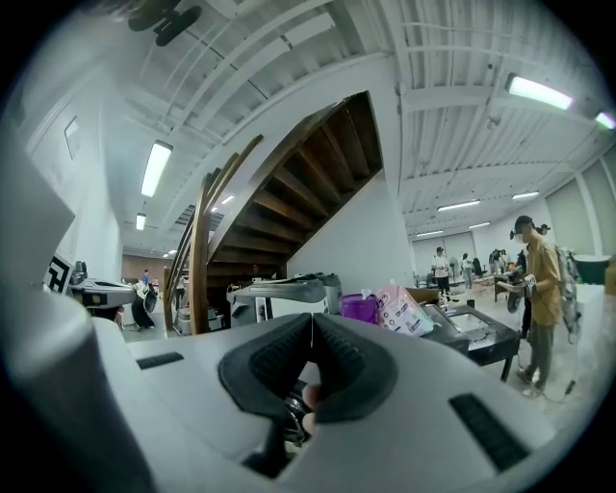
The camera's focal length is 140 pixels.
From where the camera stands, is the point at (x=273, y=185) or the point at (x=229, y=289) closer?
point at (x=273, y=185)
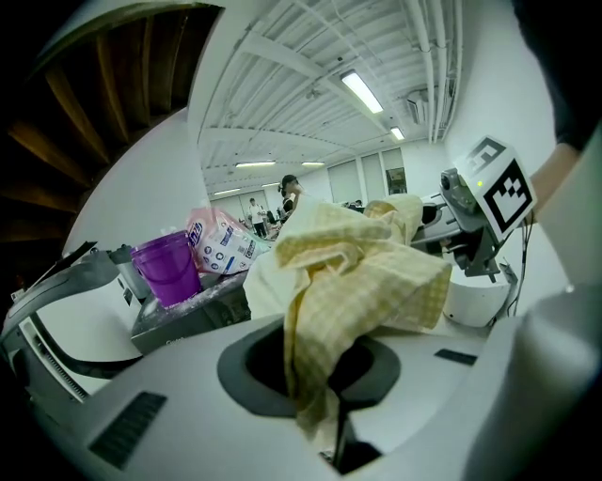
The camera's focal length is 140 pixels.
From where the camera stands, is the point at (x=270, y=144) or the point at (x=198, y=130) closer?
point at (x=198, y=130)
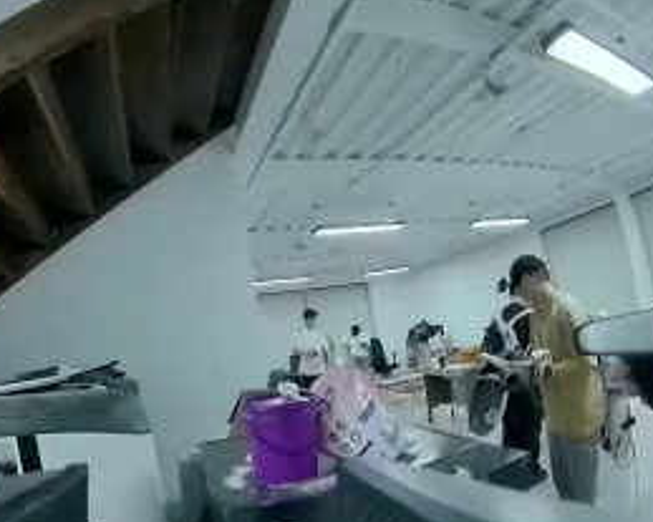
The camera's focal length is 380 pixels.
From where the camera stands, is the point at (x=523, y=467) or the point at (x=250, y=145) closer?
point at (x=523, y=467)
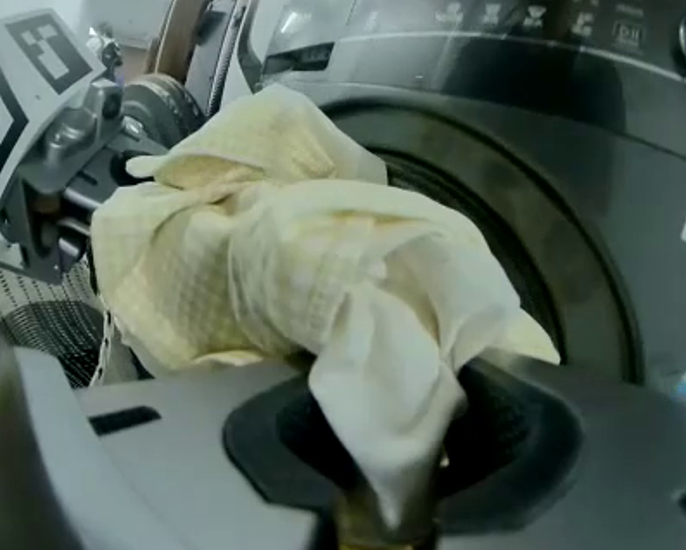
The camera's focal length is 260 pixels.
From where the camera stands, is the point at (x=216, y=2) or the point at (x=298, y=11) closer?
point at (x=298, y=11)
